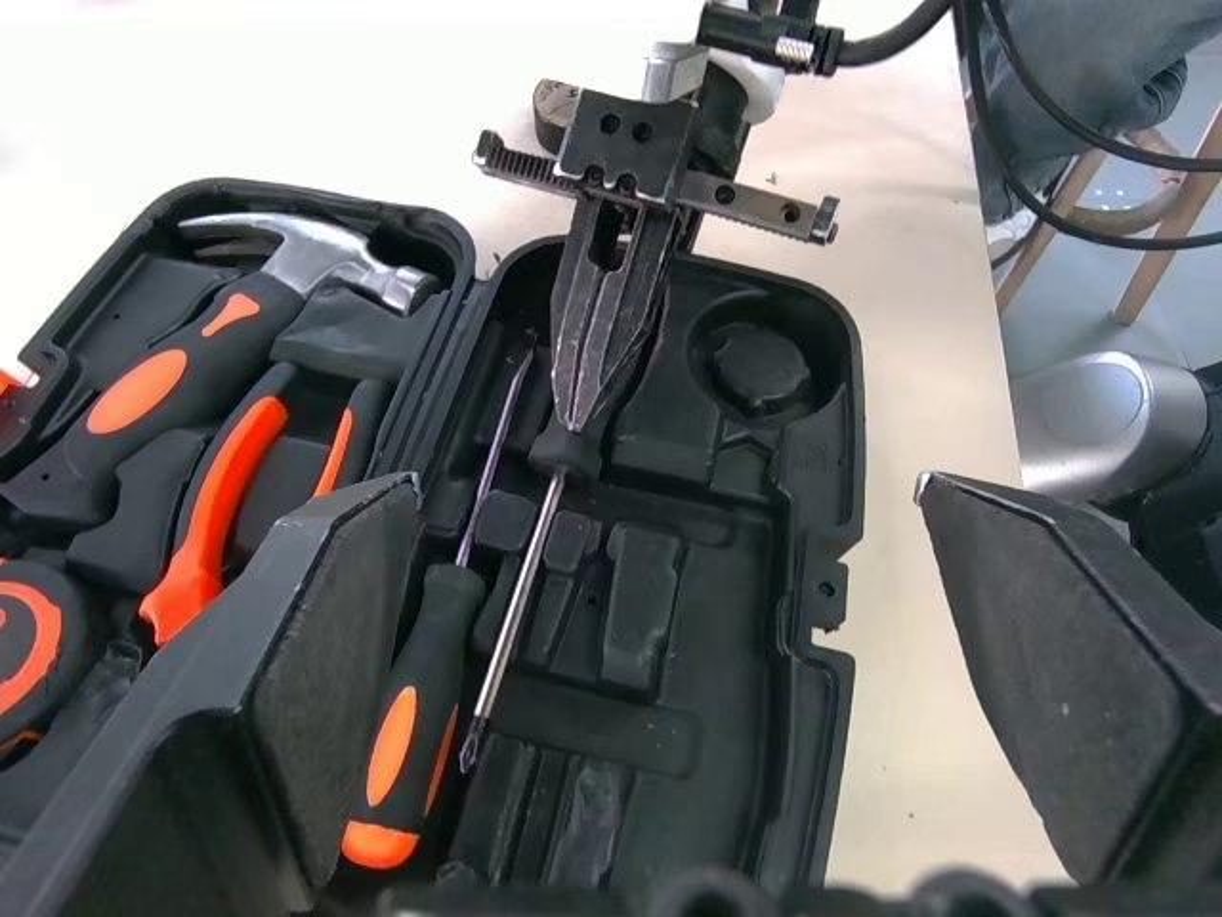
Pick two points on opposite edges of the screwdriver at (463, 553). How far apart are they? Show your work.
Real size ~ 15.1 cm
Endpoints: (376, 867), (517, 365)
Size in the image = sqrt((517 - 376)**2 + (867 - 365)**2) = 521 px
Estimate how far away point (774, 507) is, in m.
0.23
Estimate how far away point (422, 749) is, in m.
0.19
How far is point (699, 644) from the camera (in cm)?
22.0
